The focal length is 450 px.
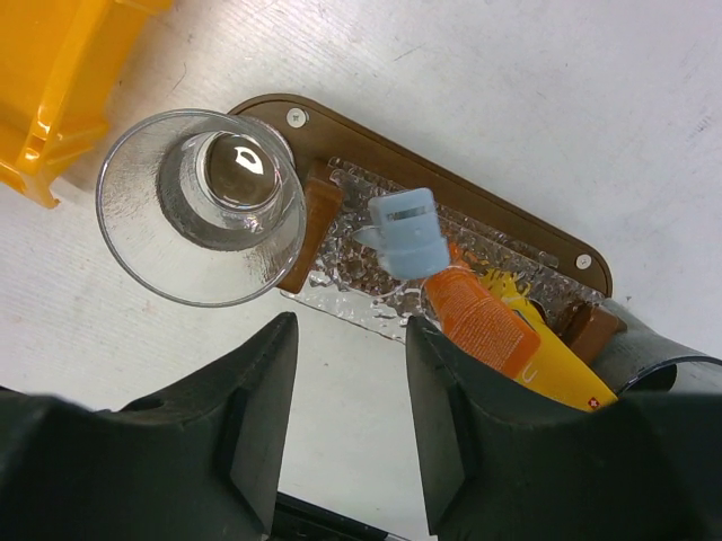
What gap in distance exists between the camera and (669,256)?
1.146ft

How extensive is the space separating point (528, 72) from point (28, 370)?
44.0 cm

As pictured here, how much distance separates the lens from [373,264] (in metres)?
0.24

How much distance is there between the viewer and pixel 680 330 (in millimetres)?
376

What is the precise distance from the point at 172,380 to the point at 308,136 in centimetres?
23.3

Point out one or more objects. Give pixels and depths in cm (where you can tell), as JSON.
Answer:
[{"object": "orange toothpaste tube", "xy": [485, 327], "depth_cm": 18.0}, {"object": "yellow tube", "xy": [558, 366], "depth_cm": 19.4}, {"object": "textured glass holder", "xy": [350, 271]}, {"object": "empty clear glass", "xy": [203, 209]}]

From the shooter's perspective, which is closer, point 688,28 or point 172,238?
point 172,238

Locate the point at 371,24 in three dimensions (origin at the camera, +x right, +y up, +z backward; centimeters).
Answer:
(0.8, 15.3, -27.6)

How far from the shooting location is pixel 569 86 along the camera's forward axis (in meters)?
0.30

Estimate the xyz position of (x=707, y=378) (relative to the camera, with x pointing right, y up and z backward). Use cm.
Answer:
(19.7, -6.2, -24.8)

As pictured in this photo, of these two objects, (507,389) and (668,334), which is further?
(668,334)

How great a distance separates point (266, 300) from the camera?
1.126 ft

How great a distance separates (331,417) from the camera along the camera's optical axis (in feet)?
1.28

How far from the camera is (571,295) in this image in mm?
251

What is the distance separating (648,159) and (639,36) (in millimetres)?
84

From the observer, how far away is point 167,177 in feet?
0.72

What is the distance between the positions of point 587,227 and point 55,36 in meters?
0.38

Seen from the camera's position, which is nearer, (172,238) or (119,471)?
(119,471)
